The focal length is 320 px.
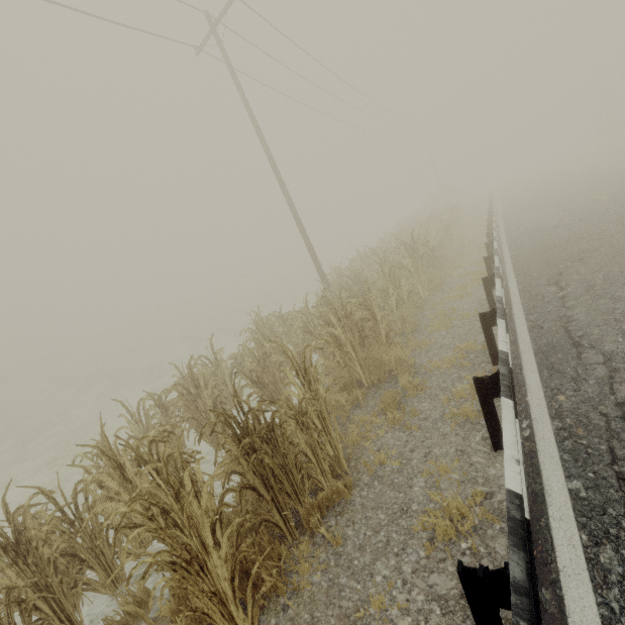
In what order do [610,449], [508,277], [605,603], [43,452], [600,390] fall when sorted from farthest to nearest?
[43,452] > [508,277] > [600,390] > [610,449] > [605,603]

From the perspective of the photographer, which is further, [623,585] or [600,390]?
[600,390]

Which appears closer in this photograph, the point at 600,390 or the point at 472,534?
the point at 472,534

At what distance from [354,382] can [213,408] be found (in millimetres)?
2832

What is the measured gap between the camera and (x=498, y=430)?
3510mm

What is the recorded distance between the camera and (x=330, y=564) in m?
3.07

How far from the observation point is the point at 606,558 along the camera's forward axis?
7.31 feet

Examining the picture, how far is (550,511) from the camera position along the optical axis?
2.67m

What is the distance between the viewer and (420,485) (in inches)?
140

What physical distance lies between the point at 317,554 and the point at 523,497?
2.07m

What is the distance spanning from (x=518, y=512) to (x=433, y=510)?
153cm

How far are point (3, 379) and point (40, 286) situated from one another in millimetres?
30131

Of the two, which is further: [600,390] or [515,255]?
[515,255]

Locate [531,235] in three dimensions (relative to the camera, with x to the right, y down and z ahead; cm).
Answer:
(800, -281, 1190)

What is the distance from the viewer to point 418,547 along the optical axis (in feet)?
9.61

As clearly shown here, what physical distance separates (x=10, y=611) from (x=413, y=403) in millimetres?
5077

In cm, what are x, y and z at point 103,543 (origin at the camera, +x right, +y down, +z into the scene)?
(-258, 285, 396)

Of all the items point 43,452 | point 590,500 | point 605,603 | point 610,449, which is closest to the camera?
point 605,603

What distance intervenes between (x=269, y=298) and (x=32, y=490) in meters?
22.2

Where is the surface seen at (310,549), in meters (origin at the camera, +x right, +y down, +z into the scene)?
(-0.02, 2.41, 3.29)

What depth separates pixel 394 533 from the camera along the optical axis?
3140mm
